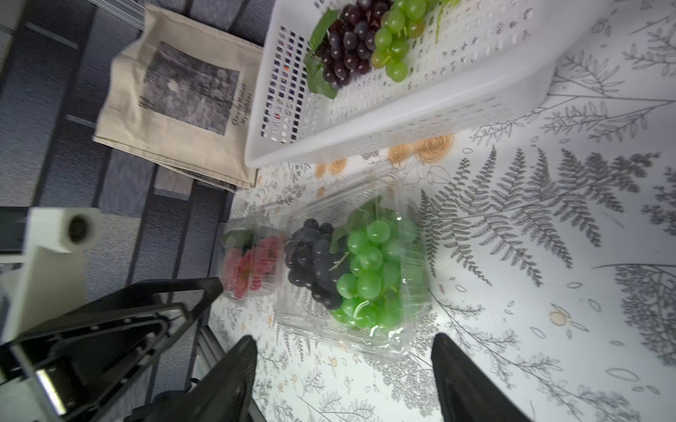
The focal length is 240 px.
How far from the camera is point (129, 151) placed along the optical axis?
501mm

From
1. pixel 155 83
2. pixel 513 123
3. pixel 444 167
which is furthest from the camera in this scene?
pixel 155 83

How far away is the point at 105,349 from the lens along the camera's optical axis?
0.150 metres

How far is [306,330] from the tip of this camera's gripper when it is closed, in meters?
0.241

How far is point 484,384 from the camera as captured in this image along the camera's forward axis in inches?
2.65

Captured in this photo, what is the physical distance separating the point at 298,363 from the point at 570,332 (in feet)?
0.970

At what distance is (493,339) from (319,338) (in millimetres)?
193

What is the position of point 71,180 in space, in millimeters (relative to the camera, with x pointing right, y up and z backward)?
(-598, 67, -524)

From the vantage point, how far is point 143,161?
1.987 feet

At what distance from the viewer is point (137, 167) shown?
59.8 centimetres

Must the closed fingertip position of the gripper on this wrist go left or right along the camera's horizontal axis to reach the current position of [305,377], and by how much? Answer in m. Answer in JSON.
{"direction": "left", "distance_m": 0.047}

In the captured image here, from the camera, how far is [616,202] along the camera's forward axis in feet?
0.449

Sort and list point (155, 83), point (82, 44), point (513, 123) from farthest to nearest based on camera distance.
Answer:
point (82, 44), point (155, 83), point (513, 123)

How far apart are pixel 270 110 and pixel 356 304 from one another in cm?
28.3

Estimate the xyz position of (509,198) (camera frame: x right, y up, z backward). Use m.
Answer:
(0.126, 0.010, -0.177)

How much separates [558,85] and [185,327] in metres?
0.304

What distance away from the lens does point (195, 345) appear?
2.237ft

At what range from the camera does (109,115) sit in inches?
18.41

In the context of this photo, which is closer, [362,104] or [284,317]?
[362,104]

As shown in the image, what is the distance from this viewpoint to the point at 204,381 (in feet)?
0.233

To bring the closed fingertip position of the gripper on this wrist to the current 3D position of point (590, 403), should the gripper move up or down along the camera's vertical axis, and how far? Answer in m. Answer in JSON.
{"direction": "down", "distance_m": 0.048}

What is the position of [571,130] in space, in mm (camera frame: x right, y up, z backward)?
(154, 51, -158)

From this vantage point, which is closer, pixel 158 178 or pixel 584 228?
pixel 584 228

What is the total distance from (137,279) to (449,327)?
728 mm

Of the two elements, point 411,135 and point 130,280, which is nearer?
point 411,135

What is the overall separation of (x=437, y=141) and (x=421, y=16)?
0.409ft

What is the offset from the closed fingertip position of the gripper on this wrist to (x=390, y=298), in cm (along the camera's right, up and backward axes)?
(3.8, -1.1, -8.7)
